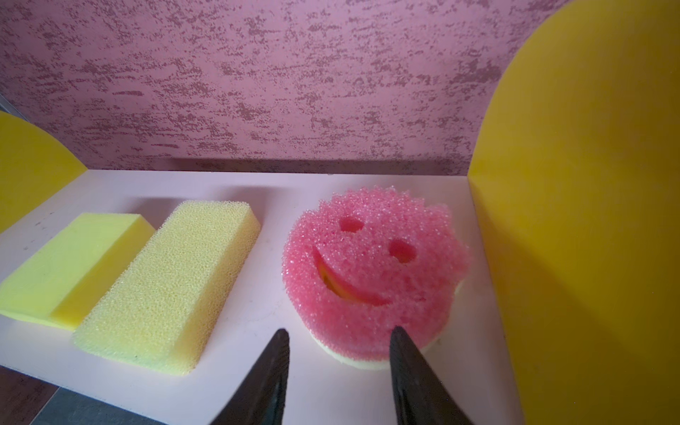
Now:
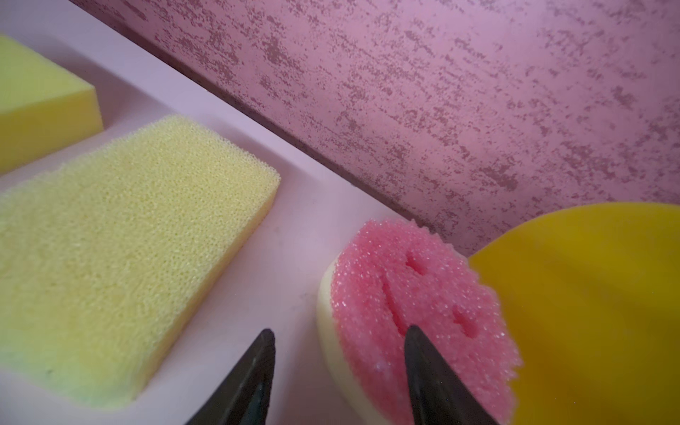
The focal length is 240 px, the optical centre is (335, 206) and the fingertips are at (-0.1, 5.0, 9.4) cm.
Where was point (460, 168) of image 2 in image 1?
[432, 94]
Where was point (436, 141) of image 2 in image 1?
[394, 88]
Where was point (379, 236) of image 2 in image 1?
[311, 221]
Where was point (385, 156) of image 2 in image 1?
[364, 129]
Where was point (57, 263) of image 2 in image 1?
[134, 310]
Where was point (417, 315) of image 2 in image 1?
[346, 268]
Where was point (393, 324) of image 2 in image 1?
[320, 286]
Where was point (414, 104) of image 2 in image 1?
[354, 73]
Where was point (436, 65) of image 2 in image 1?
[347, 32]
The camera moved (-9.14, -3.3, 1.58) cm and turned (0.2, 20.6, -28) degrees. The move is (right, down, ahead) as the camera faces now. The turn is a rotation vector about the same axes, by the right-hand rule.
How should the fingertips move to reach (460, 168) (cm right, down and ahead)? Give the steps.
In image 1: (432, 94)
Lens distortion: small
Without the rotation = (432, 94) rotated by (-0.2, -20.6, 28) degrees = (380, 140)
Disparity in x = 380 - 460 = -80 px
Pixels from centre = 380 - 335 = 45 px
Depth = (focal length * move right - pixels from centre * move ahead) / disparity = (240 * (-9.14) - 45 * 1.58) / (-80) = (-2193.6 - 71.1) / (-80) = -2264.7 / (-80) = 28.3 cm
Right of the camera: about 14.9 cm
Down from the camera: about -4.2 cm
Offset = (right, down, depth) - fingertips = (14.9, -4.2, 28.3) - (-0.1, 5.0, 9.4) = (15.0, -9.2, 18.9) cm
Between the fingers? no
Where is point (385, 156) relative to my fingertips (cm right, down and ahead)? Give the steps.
In image 1: (364, 129)
Lens distortion: small
Without the rotation = (364, 129) rotated by (-0.2, -20.6, 28) degrees = (313, 132)
Disparity in x = 313 - 385 = -72 px
Pixels from centre = 313 - 335 = -22 px
Depth = (focal length * move right - pixels from centre * move ahead) / disparity = (240 * (-9.14) - (-22) * 1.58) / (-72) = (-2193.6 - (-34.76)) / (-72) = -2158.84 / (-72) = 30.0 cm
Right of the camera: about 6.2 cm
Down from the camera: about -5.9 cm
Offset = (right, down, depth) - fingertips = (6.2, -5.9, 30.0) - (-0.1, 5.0, 9.4) = (6.3, -10.9, 20.6) cm
Between the fingers? no
